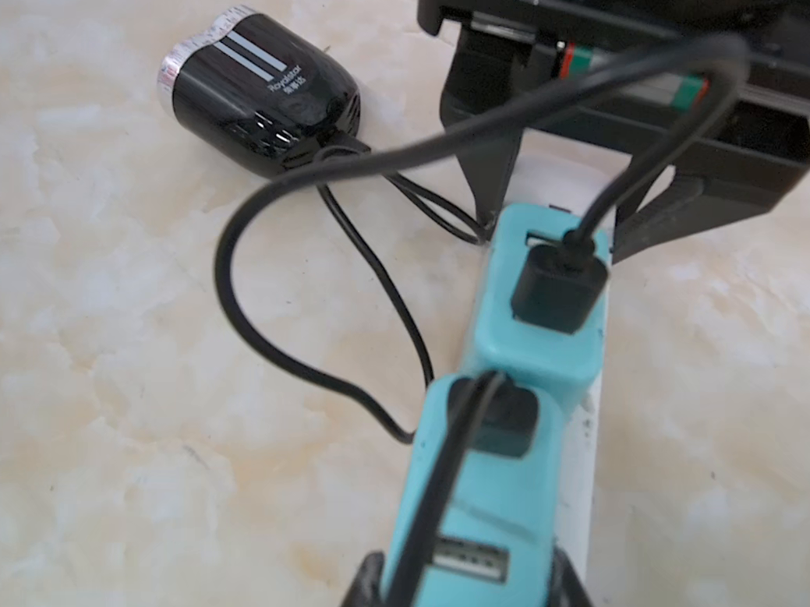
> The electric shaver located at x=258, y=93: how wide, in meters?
0.066
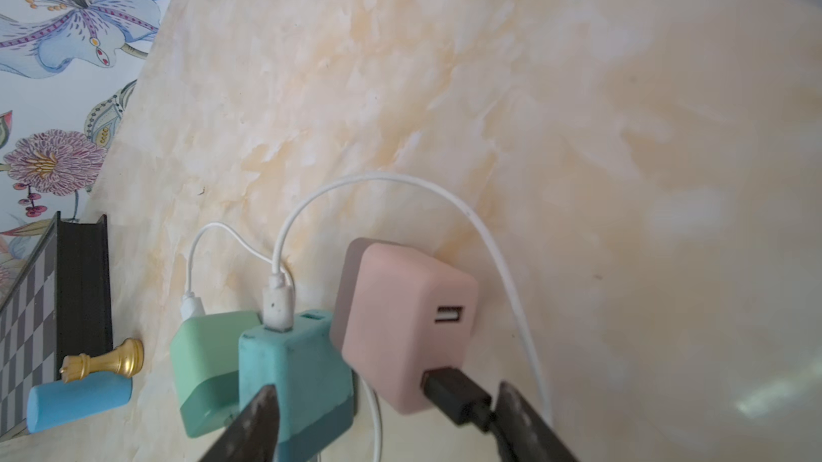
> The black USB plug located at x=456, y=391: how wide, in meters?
0.011
